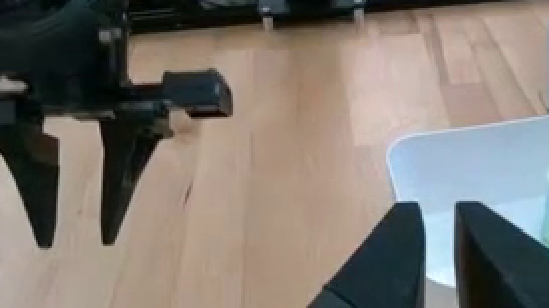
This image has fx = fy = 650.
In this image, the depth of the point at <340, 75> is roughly 67.7 cm.
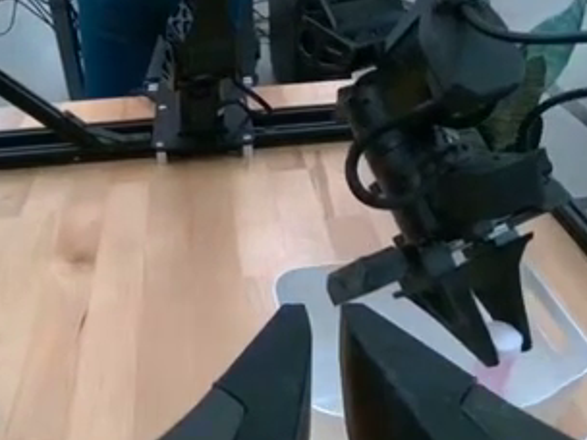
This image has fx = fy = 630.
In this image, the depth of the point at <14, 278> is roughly 59.2 cm.
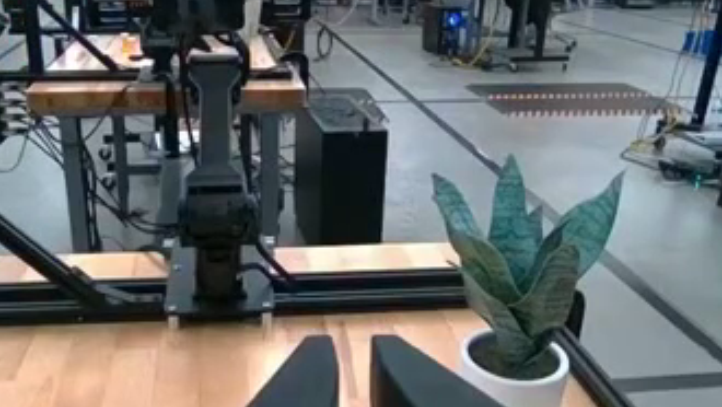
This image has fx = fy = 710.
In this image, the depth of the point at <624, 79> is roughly 601.5 cm.
